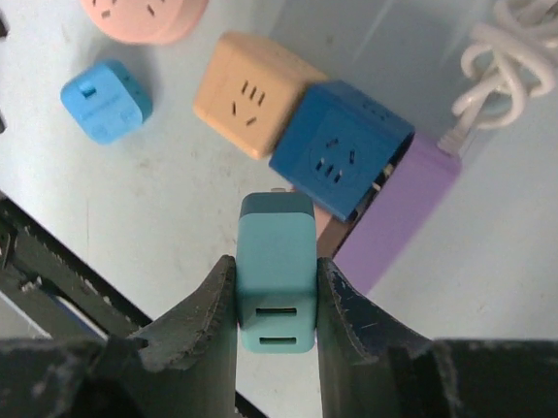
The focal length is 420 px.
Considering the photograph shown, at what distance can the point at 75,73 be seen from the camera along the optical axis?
0.37m

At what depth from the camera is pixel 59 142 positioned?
0.40 metres

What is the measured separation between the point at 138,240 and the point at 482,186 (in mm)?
303

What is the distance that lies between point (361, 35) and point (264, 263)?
19.6 cm

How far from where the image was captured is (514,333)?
28.9 cm

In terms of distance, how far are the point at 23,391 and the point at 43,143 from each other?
443 millimetres

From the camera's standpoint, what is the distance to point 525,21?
0.651 feet

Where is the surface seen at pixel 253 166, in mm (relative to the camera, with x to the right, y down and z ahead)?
(-20, -33, 328)

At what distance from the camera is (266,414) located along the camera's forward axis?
414mm

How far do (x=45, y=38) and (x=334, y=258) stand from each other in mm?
320

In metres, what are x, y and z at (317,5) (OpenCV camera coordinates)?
(0.025, -0.132, 0.271)

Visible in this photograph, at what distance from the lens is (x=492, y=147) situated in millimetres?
258

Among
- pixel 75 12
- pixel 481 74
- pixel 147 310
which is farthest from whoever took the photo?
pixel 147 310

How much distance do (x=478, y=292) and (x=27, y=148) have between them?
43.5cm

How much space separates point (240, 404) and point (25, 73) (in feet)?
1.26

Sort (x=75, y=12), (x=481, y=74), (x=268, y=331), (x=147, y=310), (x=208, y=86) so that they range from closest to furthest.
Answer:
1. (x=268, y=331)
2. (x=481, y=74)
3. (x=208, y=86)
4. (x=75, y=12)
5. (x=147, y=310)

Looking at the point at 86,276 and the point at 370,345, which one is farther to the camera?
the point at 86,276

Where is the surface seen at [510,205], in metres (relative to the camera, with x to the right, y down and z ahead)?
(0.148, -0.002, 0.264)

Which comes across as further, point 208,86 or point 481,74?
point 208,86

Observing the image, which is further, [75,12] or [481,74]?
[75,12]

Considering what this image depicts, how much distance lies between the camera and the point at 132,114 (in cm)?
33.4

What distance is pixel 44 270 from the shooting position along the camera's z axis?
0.47 meters

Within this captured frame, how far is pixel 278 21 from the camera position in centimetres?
28.5
